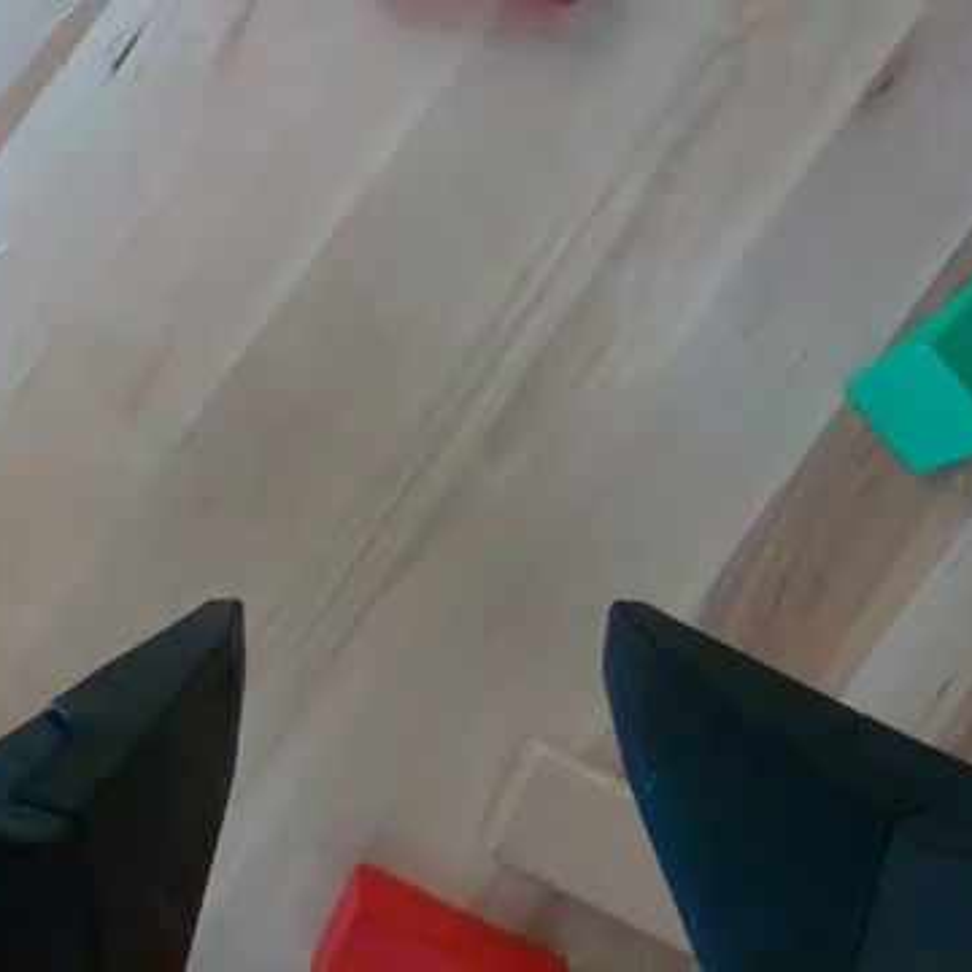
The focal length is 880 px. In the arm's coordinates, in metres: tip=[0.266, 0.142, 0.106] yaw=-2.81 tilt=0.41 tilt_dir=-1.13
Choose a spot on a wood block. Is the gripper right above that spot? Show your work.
Wood block: pixel (565, 824)
Where the gripper would land: (422, 595)
Offset right in the picture ≈ 0.036 m
Offset up in the picture ≈ -0.060 m
Picture right, in the arm's axes = (cos(yaw), sin(yaw)) = (cos(-2.81), sin(-2.81)) = (-0.946, -0.326)
Picture up, in the arm's axes = (-sin(yaw), cos(yaw)) = (0.326, -0.946)
Move = offset right × picture right + offset up × picture up = 0.036 × (-0.946, -0.326) + (-0.060) × (0.326, -0.946) = (-0.054, 0.045) m
Goal = tip + move = (0.266, 0.142) + (-0.054, 0.045) = (0.212, 0.187) m
Length of the move = √((-0.054)² + 0.045²) = 0.070 m
Lined up (within 0.02 m)? 0.070 ≥ 0.02, so no
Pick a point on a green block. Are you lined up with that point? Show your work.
Green block: pixel (957, 390)
Where the gripper would land: (422, 595)
Offset right in the picture ≈ 0.127 m
Offset up in the picture ≈ 0.049 m
Picture right, in the arm's axes = (cos(yaw), sin(yaw)) = (cos(-2.81), sin(-2.81)) = (-0.946, -0.326)
Picture up, in the arm's axes = (-sin(yaw), cos(yaw)) = (0.326, -0.946)
Move = offset right × picture right + offset up × picture up = 0.127 × (-0.946, -0.326) + 0.049 × (0.326, -0.946) = (-0.104, -0.088) m
Goal = tip + move = (0.266, 0.142) + (-0.104, -0.088) = (0.162, 0.054) m
Length of the move = √((-0.104)² + (-0.088)²) = 0.136 m
Lined up (within 0.02 m)? 0.136 ≥ 0.02, so no
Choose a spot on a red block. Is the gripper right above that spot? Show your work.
Red block: pixel (398, 932)
Where the gripper would land: (422, 595)
Offset right in the picture ≈ -0.007 m
Offset up in the picture ≈ -0.079 m
Picture right, in the arm's axes = (cos(yaw), sin(yaw)) = (cos(-2.81), sin(-2.81)) = (-0.946, -0.326)
Picture up, in the arm's axes = (-sin(yaw), cos(yaw)) = (0.326, -0.946)
Move = offset right × picture right + offset up × picture up = -0.007 × (-0.946, -0.326) + (-0.079) × (0.326, -0.946) = (-0.019, 0.077) m
Goal = tip + move = (0.266, 0.142) + (-0.019, 0.077) = (0.247, 0.219) m
Length of the move = √((-0.019)² + 0.077²) = 0.079 m
Lined up (within 0.02 m)? 0.079 ≥ 0.02, so no
